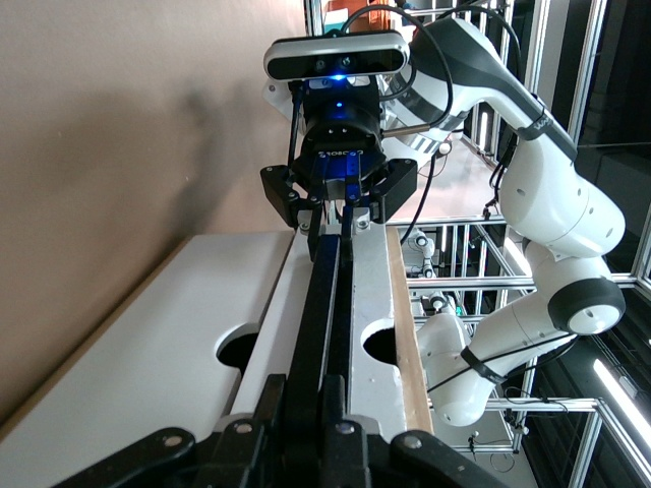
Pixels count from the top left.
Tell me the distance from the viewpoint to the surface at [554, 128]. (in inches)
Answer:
17.9 in
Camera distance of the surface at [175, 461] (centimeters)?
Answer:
10.5 cm
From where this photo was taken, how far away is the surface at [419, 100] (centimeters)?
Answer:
42.4 cm
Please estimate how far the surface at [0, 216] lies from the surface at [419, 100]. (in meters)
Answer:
0.377 m
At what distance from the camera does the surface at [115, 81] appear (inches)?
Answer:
11.6 in
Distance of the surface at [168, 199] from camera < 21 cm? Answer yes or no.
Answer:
no
